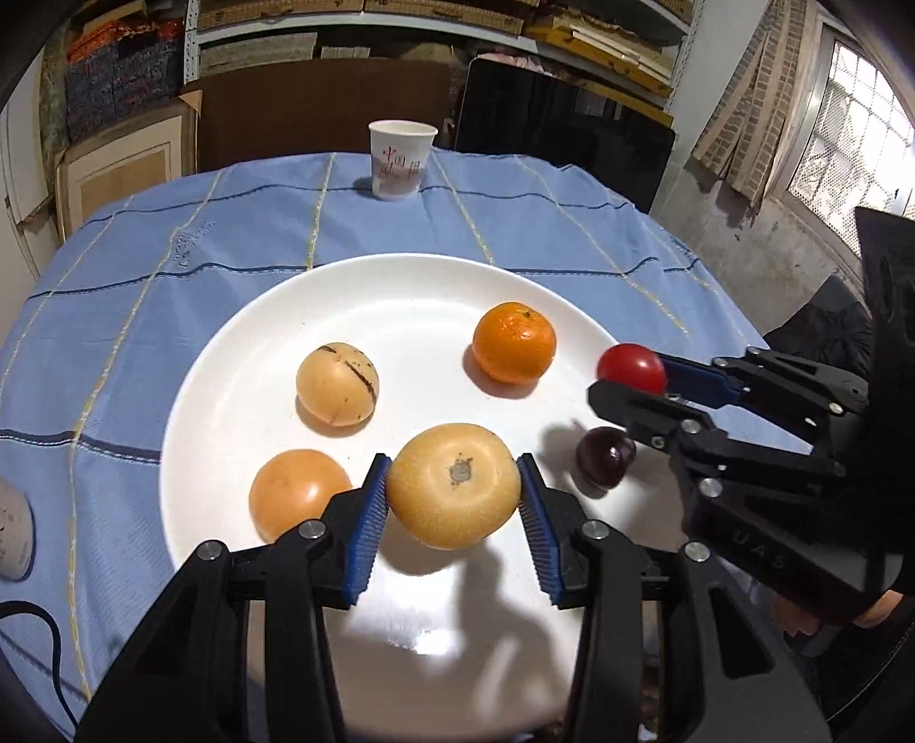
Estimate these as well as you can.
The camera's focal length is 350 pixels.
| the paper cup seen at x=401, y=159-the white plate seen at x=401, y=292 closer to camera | the white plate |
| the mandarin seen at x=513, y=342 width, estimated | 4.5cm |
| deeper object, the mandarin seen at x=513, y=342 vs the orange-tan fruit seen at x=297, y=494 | the mandarin |
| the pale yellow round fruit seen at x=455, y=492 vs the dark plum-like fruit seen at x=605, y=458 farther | the dark plum-like fruit |
